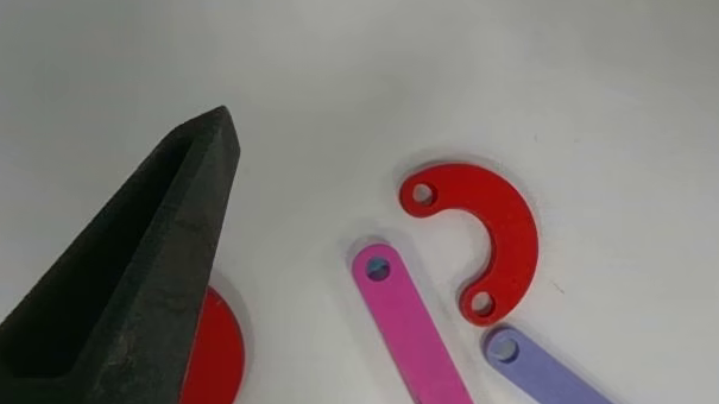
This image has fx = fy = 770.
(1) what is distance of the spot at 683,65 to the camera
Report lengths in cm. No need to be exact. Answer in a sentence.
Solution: In camera coordinates, the spot at 683,65 has a depth of 32 centimeters.
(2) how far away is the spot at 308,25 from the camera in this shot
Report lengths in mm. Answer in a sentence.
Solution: The distance from the camera to the spot at 308,25 is 315 millimeters.
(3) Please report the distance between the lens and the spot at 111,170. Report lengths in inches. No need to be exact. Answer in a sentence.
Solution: The distance from the camera to the spot at 111,170 is 12 inches.
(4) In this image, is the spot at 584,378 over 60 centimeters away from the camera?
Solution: no
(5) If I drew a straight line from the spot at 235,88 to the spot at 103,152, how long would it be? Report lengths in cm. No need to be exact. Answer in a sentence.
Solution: In the real scene, the spot at 235,88 and the spot at 103,152 are separated by 5 centimeters, point to point.
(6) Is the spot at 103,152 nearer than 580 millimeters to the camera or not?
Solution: yes
